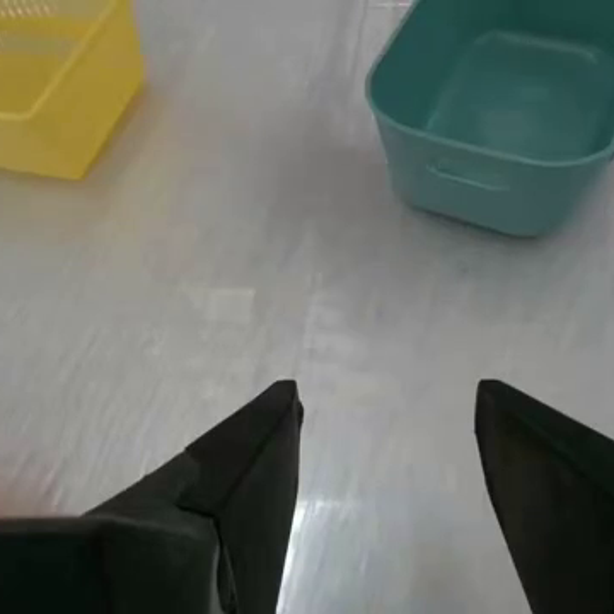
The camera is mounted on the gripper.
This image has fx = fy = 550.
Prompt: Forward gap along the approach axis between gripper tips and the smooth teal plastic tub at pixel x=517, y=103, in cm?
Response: 21.3

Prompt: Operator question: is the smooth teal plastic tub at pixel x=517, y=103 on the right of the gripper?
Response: Yes

